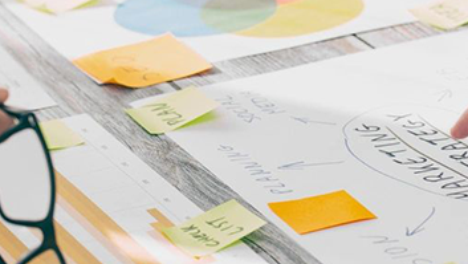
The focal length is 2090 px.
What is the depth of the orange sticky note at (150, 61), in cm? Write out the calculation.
Edge pixels: (73, 60), (211, 68)
Real span ≈ 9.3 cm
Apparent span = √((211 - 73)² + (68 - 60)²) = 138 px
Distance from the camera = focal length × real span / apparent span = 2090 × 9.3 / 138 = 140.8 cm
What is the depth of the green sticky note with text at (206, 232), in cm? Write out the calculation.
Edge pixels: (175, 247), (253, 213)
Real span ≈ 4.9 cm
Apparent span = √((253 - 175)² + (247 - 213)²) = 85 px
Distance from the camera = focal length × real span / apparent span = 2090 × 4.9 / 85 = 120.5 cm
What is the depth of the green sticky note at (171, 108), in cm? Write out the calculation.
Edge pixels: (135, 122), (212, 99)
Real span ≈ 5.2 cm
Apparent span = √((212 - 135)² + (122 - 99)²) = 80 px
Distance from the camera = focal length × real span / apparent span = 2090 × 5.2 / 80 = 135.8 cm
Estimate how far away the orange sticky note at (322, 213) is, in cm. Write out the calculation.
Edge pixels: (268, 204), (375, 217)
Real span ≈ 6.3 cm
Apparent span = √((375 - 268)² + (217 - 204)²) = 108 px
Distance from the camera = focal length × real span / apparent span = 2090 × 6.3 / 108 = 121.9 cm
